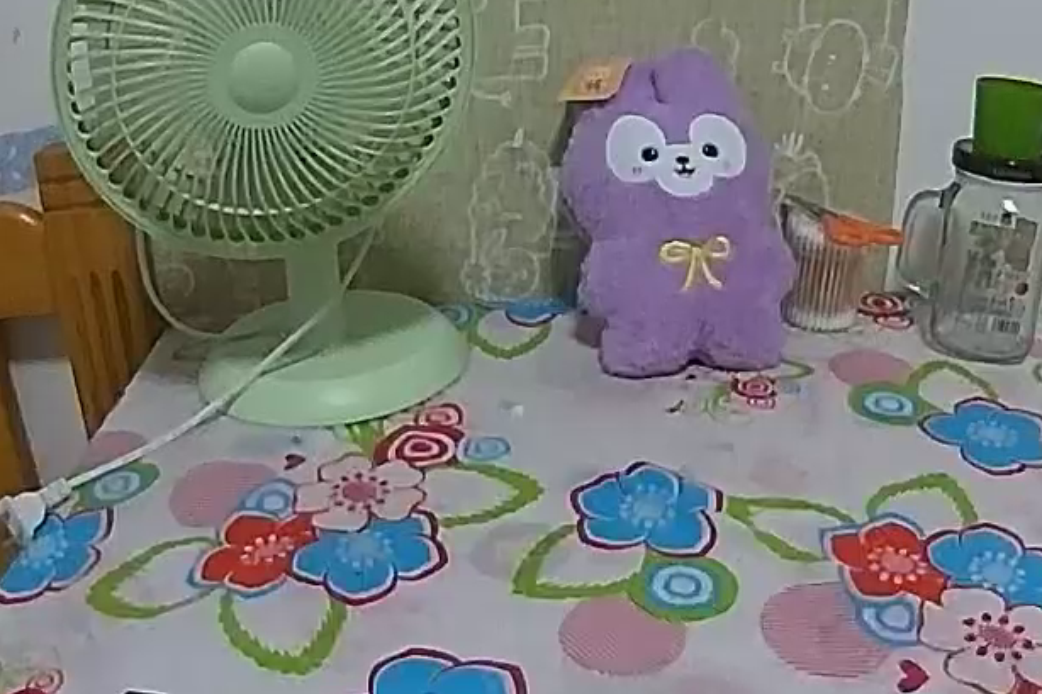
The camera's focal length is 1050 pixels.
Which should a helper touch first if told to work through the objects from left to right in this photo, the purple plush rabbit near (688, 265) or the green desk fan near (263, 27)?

the green desk fan

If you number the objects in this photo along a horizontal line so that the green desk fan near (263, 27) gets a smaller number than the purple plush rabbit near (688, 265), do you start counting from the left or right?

left

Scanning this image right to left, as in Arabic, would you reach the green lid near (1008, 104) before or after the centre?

before

